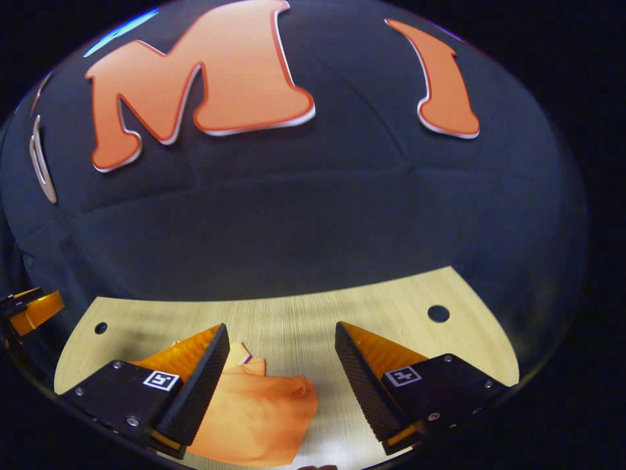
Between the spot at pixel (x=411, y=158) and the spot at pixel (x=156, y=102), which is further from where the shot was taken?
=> the spot at pixel (x=411, y=158)
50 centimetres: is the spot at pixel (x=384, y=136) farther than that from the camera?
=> nope
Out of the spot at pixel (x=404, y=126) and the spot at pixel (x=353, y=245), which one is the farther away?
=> the spot at pixel (x=353, y=245)
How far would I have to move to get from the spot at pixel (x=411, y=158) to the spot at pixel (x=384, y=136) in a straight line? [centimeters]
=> 6.2 centimetres
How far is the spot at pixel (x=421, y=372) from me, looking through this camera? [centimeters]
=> 6.4 centimetres
